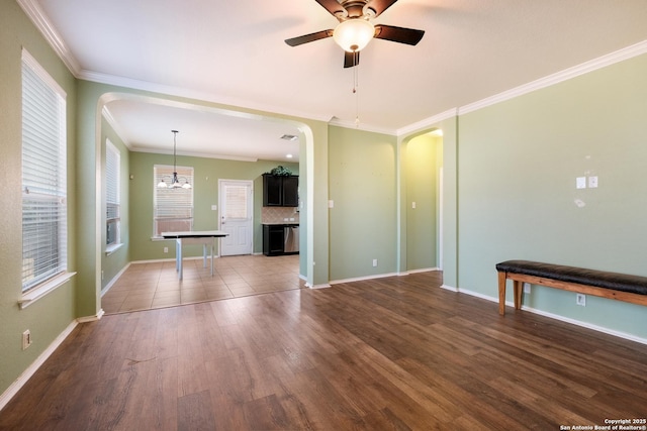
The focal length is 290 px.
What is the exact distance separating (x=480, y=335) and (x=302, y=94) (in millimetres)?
3286

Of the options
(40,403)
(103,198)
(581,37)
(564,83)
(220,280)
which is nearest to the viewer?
(40,403)

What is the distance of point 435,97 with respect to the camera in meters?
3.73

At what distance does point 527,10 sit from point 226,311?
3.94m

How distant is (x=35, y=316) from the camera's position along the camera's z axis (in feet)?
7.25

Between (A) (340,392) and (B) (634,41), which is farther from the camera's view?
(B) (634,41)

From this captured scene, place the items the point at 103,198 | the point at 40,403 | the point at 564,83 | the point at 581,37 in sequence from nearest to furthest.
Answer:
the point at 40,403 → the point at 581,37 → the point at 564,83 → the point at 103,198

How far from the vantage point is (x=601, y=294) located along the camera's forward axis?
8.32 feet

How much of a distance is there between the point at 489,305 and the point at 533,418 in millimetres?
2170

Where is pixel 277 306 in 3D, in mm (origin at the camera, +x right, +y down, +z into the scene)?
(-572, 1131, 3607)

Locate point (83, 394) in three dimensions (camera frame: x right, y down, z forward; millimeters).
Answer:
(-1548, 1154, 1871)

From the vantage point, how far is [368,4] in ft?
5.99

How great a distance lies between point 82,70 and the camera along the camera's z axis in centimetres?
302

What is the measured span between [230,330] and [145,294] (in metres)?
2.05

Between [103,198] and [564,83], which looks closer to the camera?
[564,83]

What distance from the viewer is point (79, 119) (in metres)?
3.03

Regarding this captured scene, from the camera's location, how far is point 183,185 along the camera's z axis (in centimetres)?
662

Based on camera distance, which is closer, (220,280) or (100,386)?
(100,386)

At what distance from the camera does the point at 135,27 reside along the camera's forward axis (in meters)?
2.33

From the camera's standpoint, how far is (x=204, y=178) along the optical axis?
294 inches

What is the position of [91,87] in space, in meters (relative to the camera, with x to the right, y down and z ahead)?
(-2.49, -1.38, 3.11)

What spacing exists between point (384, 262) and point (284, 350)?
10.1 ft

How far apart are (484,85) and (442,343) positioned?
9.45 feet
